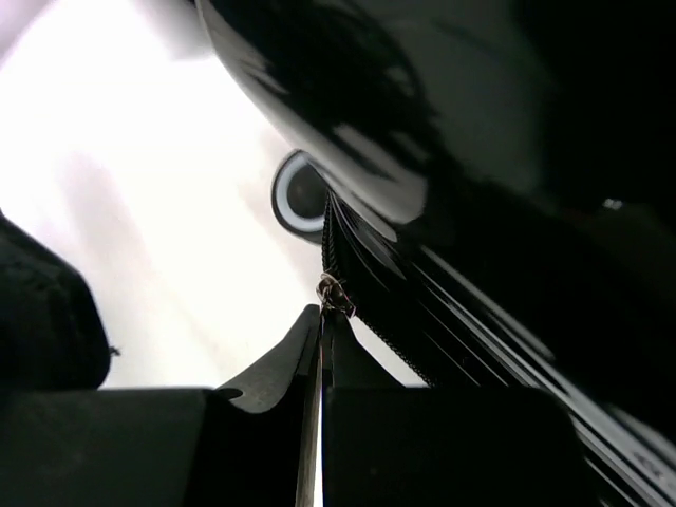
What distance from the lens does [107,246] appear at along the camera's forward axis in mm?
341

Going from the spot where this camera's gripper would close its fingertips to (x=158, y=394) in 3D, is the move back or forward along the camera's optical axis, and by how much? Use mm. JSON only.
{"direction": "back", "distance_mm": 116}

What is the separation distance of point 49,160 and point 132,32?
145 millimetres

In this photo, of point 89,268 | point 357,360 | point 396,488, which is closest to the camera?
point 396,488

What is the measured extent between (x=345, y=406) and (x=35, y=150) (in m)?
0.49

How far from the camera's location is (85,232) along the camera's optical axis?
0.35 m

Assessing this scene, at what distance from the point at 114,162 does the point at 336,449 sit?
39.6 cm

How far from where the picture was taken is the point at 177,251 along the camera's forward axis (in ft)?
1.03

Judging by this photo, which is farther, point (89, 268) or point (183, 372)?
point (89, 268)

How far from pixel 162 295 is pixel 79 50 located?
288 millimetres

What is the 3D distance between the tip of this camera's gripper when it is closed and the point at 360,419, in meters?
0.12

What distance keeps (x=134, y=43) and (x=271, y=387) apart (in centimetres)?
42.3

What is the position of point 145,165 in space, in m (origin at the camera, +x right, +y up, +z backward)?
(-0.163, 0.076, -0.346)

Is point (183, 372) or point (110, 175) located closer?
point (183, 372)

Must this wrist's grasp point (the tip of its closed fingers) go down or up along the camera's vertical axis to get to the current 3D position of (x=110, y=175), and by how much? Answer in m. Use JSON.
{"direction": "up", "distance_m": 0.089}

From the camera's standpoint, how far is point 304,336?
0.357 feet

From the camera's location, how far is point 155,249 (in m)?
0.32

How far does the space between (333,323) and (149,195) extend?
0.27 meters

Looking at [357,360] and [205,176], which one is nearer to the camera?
[357,360]

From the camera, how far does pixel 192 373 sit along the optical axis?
286mm

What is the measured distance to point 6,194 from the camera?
15.81 inches

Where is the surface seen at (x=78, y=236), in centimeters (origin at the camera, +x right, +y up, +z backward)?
(-22.5, 1.8, -35.6)

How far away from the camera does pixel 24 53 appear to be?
446mm

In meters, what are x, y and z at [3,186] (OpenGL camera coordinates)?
(-0.331, 0.069, -0.406)

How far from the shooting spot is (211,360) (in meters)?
0.28

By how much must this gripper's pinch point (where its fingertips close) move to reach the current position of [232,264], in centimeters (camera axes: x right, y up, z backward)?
(-7.1, 1.4, -14.7)

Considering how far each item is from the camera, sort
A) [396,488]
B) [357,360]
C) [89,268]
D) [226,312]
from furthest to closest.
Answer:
1. [89,268]
2. [226,312]
3. [357,360]
4. [396,488]
